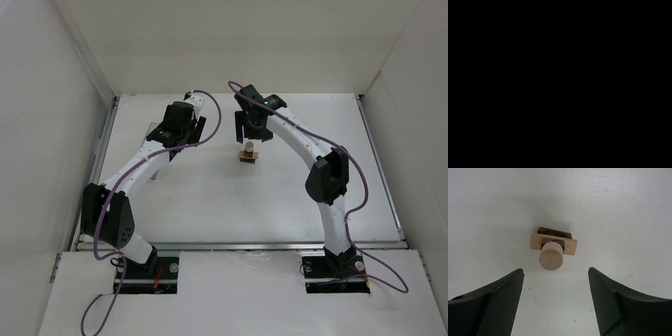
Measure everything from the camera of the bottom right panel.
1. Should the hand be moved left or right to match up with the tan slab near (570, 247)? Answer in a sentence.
With respect to the fingers, the tan slab near (570, 247) is located on the right.
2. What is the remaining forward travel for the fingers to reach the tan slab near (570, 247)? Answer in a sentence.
The approach-axis offset between the TCP and the tan slab near (570, 247) is 72mm.
